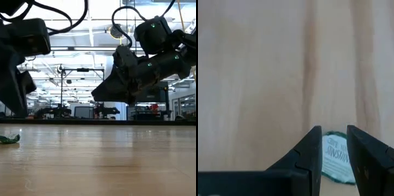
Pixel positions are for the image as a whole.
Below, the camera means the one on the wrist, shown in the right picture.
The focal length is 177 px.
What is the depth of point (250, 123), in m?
0.124
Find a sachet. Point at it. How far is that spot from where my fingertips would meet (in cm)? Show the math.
Where the fingertips would meet: at (333, 131), depth ~ 11.0 cm
Sachet: at (335, 157), depth ~ 12.9 cm
Forward = object depth - fingertip depth = 12.9 - 11.0 = 1.9 cm
Right of the fingertips ~ 0.4 cm
Down from the fingertips ~ 2.3 cm
Distance = sqrt(forward**2 + right**2 + down**2) = sqrt(1.9**2 + 0.4**2 + 2.3**2) = 3.0 cm
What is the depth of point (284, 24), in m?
0.149
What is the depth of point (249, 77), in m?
0.131
